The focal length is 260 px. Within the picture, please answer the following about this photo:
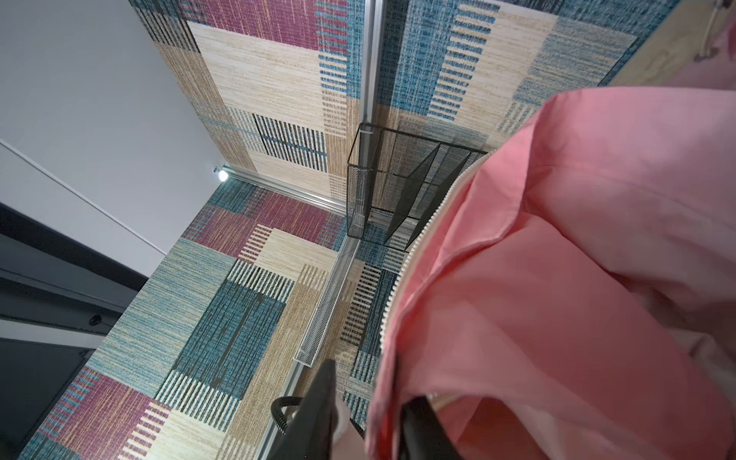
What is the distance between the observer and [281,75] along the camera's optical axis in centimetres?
60.6

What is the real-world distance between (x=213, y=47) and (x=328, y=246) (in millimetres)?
592

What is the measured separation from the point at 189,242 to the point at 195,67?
0.512m

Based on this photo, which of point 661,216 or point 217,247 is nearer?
point 661,216

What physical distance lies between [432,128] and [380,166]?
6.97 inches

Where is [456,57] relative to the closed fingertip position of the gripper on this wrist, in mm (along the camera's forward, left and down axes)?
(380, -170, -341)

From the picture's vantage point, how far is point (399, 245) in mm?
915

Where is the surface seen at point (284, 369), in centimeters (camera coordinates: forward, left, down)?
(72.8, 22.4, 37.3)

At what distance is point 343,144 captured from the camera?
0.728 metres

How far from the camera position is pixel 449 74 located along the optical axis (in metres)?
0.502

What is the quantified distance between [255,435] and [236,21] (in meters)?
0.899

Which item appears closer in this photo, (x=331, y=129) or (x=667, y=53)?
(x=667, y=53)

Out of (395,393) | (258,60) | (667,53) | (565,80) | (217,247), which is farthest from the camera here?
(217,247)

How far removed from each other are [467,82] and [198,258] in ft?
2.963

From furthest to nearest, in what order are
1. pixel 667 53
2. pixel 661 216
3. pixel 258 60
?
1. pixel 258 60
2. pixel 667 53
3. pixel 661 216

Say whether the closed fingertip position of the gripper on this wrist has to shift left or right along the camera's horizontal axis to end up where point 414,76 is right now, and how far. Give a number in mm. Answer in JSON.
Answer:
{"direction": "right", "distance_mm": 104}

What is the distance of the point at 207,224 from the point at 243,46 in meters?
0.579

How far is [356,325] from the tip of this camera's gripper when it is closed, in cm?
73.7

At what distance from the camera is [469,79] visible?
0.496 meters

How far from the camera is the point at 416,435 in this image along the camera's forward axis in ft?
0.202

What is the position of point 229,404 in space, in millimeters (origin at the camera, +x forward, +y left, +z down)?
(683, 354, 439)

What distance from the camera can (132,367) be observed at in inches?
27.89

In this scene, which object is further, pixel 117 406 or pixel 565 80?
pixel 117 406

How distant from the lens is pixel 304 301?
81.6 cm

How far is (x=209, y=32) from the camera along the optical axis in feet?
1.865

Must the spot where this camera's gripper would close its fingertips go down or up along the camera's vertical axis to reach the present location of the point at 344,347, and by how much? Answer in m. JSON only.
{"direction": "down", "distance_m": 0.282}

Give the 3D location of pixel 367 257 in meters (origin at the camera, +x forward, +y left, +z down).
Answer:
(0.897, -0.012, 0.099)
